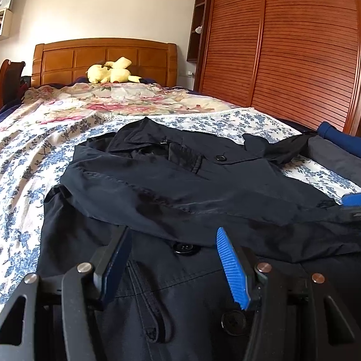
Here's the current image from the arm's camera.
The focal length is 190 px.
the dark coat seen at (193, 191) distance to camera ... 30.0 centimeters.
Distance (the spot at (284, 125), the dark coat seen at (193, 191)) ... 69.1 centimeters.
direct distance the spot at (52, 59)–the spot at (224, 156) ... 182.1 centimeters.
depth reading for the spot at (287, 72) ... 84.2 centimeters.
depth at the spot at (325, 118) ... 71.4 centimeters.
range to the spot at (252, 113) ... 82.7 centimeters.
distance from the spot at (287, 72) to the spot at (325, 118) ... 34.9 centimeters.
more distant: the spot at (284, 125) or the spot at (233, 149) ... The spot at (284, 125).
